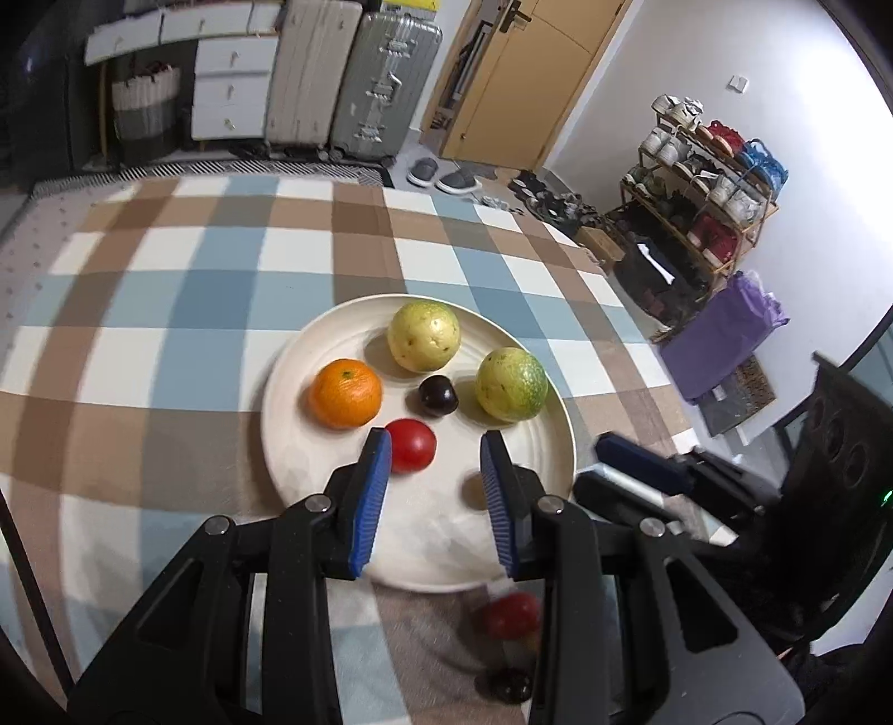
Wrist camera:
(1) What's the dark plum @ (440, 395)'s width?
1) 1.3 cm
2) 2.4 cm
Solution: 2
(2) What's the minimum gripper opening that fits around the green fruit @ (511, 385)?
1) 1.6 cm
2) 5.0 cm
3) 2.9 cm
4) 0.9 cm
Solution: 2
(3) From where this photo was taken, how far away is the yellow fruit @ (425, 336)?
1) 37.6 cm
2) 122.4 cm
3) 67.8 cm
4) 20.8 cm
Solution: 4
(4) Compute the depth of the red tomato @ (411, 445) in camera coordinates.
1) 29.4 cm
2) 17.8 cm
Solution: 2
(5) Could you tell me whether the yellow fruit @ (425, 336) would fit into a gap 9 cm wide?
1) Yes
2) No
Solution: 1
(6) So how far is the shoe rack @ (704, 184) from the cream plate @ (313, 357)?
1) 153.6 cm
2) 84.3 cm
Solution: 1
